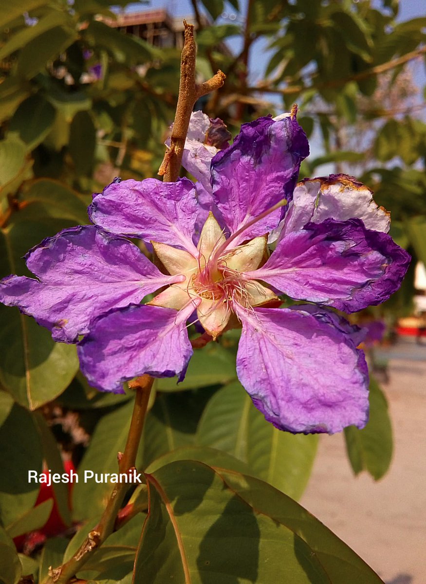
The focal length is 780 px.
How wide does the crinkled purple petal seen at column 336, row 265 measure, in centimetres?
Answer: Roughly 1.7 centimetres.
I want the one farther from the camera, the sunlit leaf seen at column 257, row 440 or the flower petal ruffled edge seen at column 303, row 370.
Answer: Farther: the sunlit leaf
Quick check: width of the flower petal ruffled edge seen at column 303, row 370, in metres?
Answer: Close to 0.023 metres.
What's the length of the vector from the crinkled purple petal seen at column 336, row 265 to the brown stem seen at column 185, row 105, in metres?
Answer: Just about 0.042 metres.
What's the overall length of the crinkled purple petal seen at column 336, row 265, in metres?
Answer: I'd guess 0.031 metres.
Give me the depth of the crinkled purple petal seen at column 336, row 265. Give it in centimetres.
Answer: It's roughly 15.3 centimetres from the lens.
